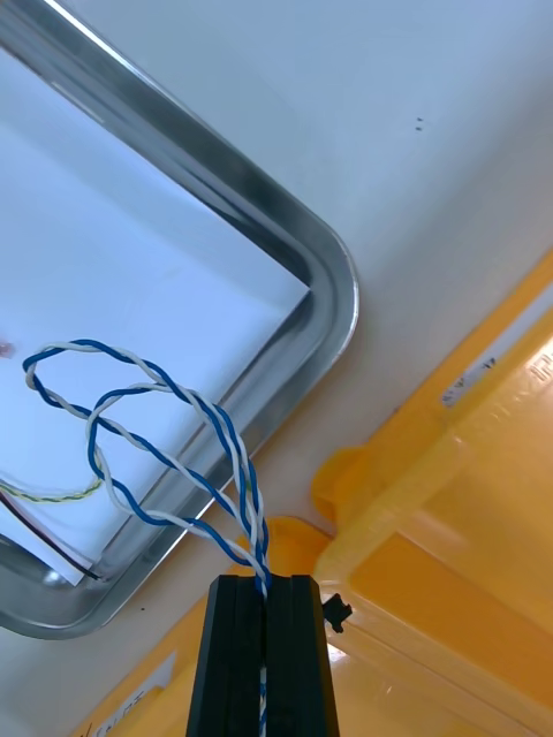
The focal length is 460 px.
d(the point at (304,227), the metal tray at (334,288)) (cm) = 2.6
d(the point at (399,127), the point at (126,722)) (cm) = 30.5
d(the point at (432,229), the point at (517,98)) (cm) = 6.0
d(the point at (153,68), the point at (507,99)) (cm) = 14.5
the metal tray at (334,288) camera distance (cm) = 18.0
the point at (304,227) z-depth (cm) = 17.1
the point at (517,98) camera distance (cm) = 18.7
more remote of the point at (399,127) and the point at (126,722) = point at (126,722)
